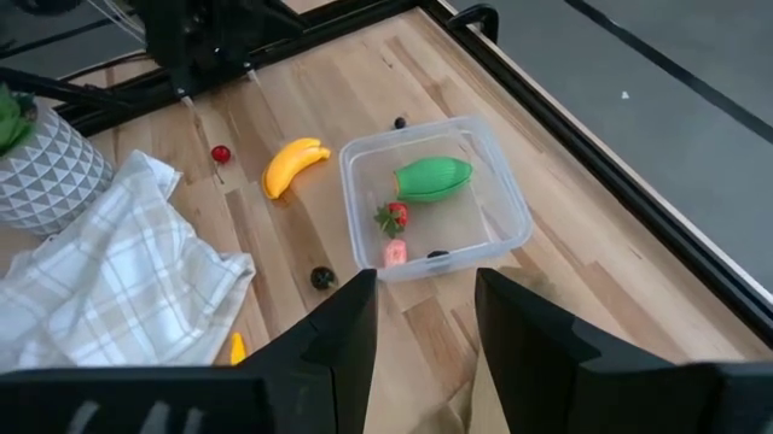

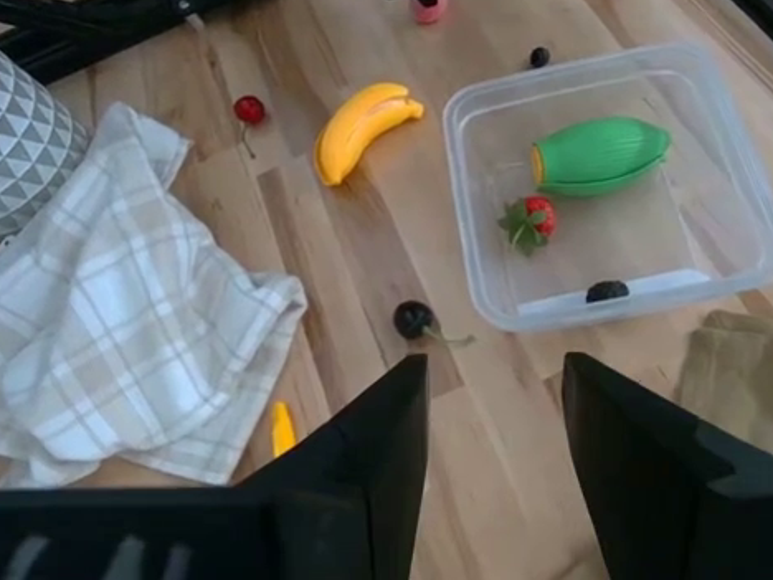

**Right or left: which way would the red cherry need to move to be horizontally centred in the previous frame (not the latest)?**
right

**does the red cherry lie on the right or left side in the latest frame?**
left

